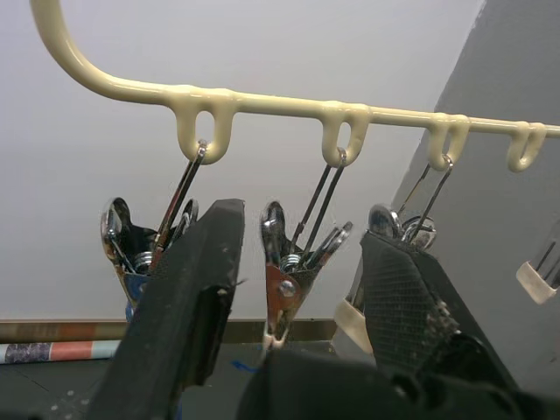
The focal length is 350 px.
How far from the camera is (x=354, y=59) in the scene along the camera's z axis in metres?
0.716

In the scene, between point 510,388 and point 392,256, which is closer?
point 510,388

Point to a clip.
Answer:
[282, 290]

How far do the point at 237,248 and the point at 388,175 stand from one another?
2.831 ft

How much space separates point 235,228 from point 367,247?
43mm

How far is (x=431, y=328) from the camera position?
6.6cm

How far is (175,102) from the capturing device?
141 millimetres

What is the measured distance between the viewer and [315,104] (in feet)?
0.545

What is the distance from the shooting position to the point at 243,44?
0.644 meters

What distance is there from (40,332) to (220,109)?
0.949 metres

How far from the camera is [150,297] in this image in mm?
61

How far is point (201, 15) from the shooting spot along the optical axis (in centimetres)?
59.1

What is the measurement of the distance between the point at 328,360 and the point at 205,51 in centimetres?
68.3

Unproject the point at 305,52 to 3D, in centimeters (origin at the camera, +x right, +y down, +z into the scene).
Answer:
(5.6, -31.1, 68.1)

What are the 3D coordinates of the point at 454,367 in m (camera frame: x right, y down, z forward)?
(0.032, 0.029, 0.062)

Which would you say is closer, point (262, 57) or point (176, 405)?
point (176, 405)

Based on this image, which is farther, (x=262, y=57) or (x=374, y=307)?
(x=262, y=57)

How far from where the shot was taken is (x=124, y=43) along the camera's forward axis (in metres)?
0.588
